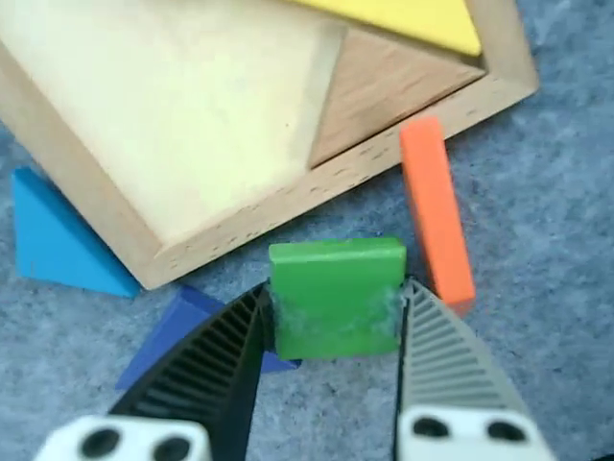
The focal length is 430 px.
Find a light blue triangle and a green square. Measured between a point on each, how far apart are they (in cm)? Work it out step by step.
Light blue triangle: pixel (60, 250), depth: about 12.4 cm
Green square: pixel (333, 287), depth: about 11.7 cm
Difference across the image: about 7.8 cm
Depth difference = 12.4 - 11.7 = 0.7 cm
Distance = sqrt(difference across the image^2 + depth difference^2) = sqrt(7.8^2 + 0.7^2) = 7.8 cm
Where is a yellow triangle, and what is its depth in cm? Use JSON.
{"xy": [442, 23], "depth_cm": 9.4}
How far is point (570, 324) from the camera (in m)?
0.14
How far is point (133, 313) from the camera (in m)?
0.14
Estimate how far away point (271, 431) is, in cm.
16.3
